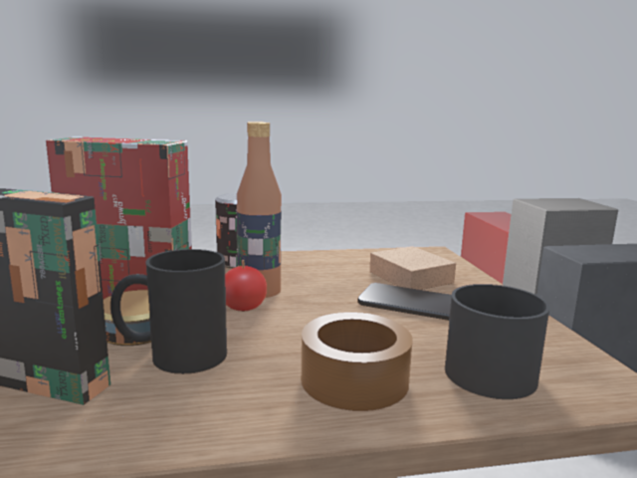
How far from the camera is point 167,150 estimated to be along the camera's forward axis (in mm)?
616

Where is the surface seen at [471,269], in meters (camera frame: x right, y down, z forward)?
(0.249, 0.050, 0.849)

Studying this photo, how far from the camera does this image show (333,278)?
2.595 ft

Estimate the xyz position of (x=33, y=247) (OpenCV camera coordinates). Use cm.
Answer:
(-23.4, 0.7, 42.6)

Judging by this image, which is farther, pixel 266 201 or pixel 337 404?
pixel 266 201

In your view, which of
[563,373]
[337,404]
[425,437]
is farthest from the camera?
[563,373]

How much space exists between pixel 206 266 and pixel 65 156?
0.244 m

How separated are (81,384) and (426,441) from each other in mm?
295

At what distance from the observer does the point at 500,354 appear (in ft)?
1.535

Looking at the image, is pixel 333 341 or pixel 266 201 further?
pixel 266 201

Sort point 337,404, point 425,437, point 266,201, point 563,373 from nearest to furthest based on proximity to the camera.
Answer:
point 425,437 → point 337,404 → point 563,373 → point 266,201

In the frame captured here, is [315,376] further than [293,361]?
No

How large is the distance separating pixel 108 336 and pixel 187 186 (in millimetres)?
219

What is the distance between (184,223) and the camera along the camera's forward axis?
68.0 cm

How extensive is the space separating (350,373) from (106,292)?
38.3cm

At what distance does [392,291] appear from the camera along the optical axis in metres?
0.720

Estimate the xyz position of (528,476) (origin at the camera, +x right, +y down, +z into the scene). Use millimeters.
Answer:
(595, 674, 1479)

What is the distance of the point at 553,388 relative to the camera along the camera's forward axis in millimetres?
499

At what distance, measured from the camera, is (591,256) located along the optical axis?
1552mm

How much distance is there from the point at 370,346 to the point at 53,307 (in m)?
0.297

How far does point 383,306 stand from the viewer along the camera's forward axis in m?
0.675

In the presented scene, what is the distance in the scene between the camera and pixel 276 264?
70.6 cm

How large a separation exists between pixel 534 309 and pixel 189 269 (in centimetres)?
35.7
